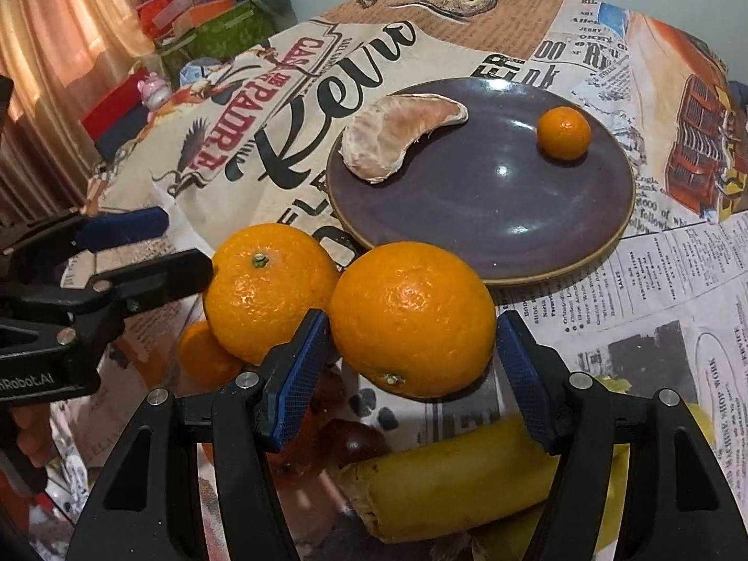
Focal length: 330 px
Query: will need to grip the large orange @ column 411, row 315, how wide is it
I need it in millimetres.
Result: around 59 mm
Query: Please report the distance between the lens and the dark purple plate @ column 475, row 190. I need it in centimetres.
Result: around 18.9 cm
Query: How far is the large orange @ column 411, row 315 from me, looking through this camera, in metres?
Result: around 0.097 m
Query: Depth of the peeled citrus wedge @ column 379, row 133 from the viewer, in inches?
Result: around 7.7 in
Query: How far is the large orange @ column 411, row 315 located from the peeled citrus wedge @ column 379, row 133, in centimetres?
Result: around 13.3 cm
